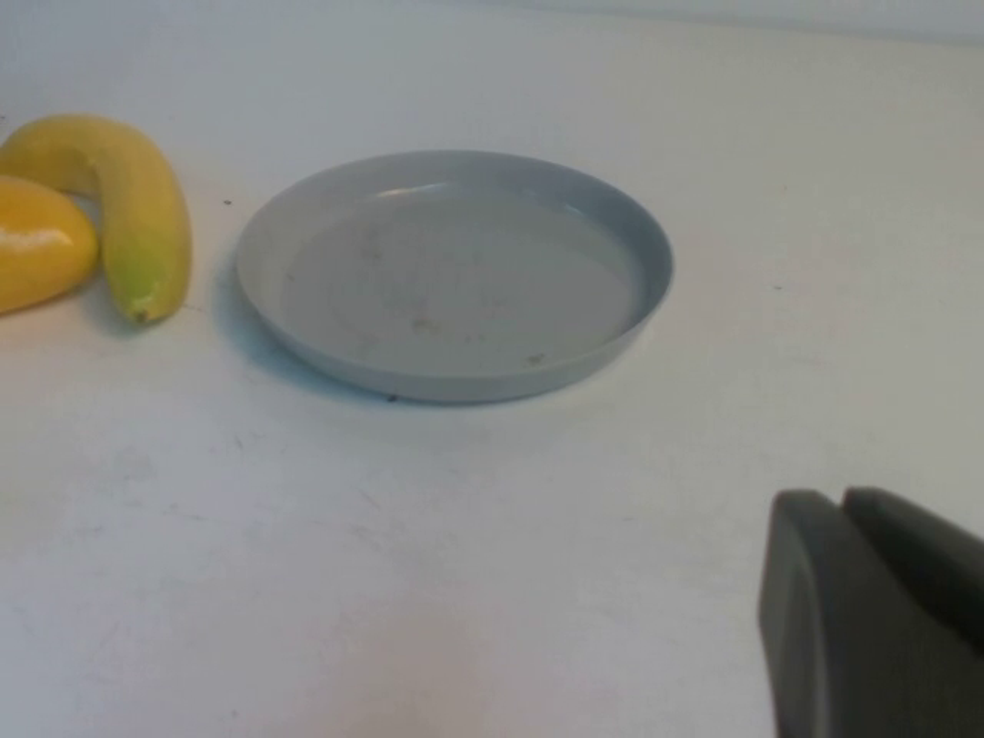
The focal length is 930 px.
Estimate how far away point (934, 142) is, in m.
0.574
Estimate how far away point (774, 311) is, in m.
0.422
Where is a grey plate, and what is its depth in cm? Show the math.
Location: (454, 268)
Edge pixels: (237, 277), (671, 277)
Size in pixels = 671 − 237 = 434 px
Physical size ≈ 18.8 cm
Depth = focal length × physical size / size in pixels = 930 × 18.8 / 434 = 40.3 cm
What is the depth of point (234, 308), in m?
0.410
